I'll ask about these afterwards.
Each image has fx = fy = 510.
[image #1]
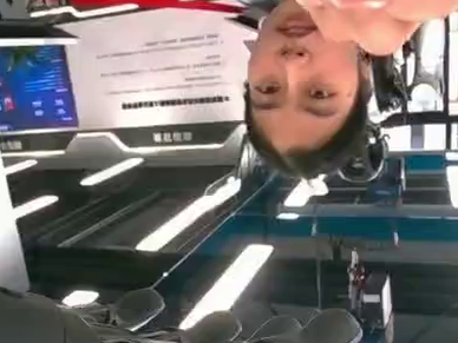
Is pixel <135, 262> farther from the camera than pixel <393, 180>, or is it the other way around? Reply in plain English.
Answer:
Of pixel <135, 262> and pixel <393, 180>, the one with the larger depth is pixel <393, 180>.
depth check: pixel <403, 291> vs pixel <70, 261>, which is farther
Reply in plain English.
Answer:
Of the pair pixel <403, 291> and pixel <70, 261>, the one farther out is pixel <70, 261>.
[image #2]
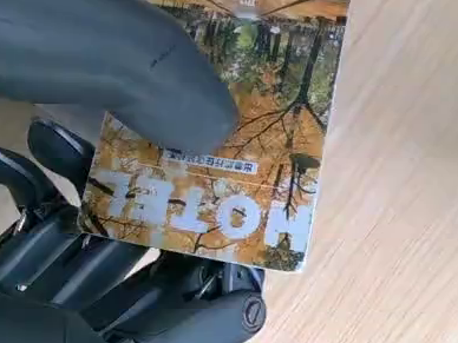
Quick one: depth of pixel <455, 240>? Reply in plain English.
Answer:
The camera is separated from pixel <455, 240> by 29 cm.
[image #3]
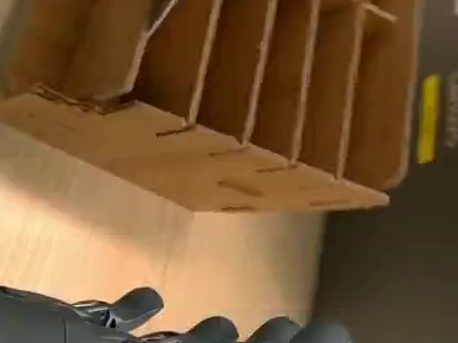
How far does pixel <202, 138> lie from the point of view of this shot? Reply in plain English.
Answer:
From the look of it, pixel <202, 138> is 22 cm from the camera.
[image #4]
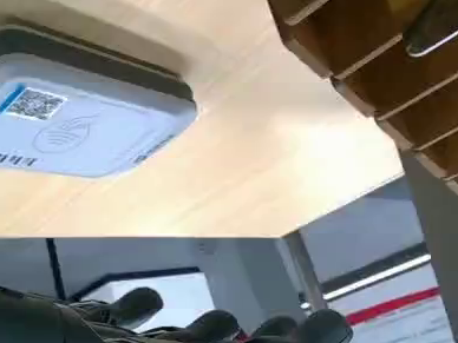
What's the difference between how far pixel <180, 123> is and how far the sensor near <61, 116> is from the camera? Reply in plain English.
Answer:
From the viewpoint, pixel <180, 123> is farther than the sensor near <61, 116> by approximately 5 cm.
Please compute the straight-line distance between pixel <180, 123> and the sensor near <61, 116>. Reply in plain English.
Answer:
The straight-line distance between pixel <180, 123> and the sensor near <61, 116> is 7 cm.
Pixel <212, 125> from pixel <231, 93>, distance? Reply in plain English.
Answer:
Going straight from pixel <212, 125> to pixel <231, 93> covers 4 cm.
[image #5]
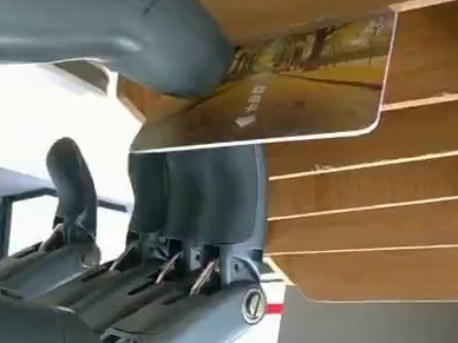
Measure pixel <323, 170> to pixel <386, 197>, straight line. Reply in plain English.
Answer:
Pixel <323, 170> and pixel <386, 197> sit about 3 cm from each other.
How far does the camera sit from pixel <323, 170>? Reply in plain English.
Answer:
The camera is separated from pixel <323, 170> by 17 cm.
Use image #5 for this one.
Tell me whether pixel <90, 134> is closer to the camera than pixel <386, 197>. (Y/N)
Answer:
N
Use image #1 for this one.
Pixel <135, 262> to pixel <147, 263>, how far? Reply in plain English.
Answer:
Taking depth into account, pixel <135, 262> and pixel <147, 263> are 9 cm apart.
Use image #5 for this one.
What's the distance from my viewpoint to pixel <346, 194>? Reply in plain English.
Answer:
Along the camera's viewing axis, pixel <346, 194> is 19 cm out.
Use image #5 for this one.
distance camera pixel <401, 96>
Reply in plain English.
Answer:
From the lens, pixel <401, 96> is about 14 cm away.
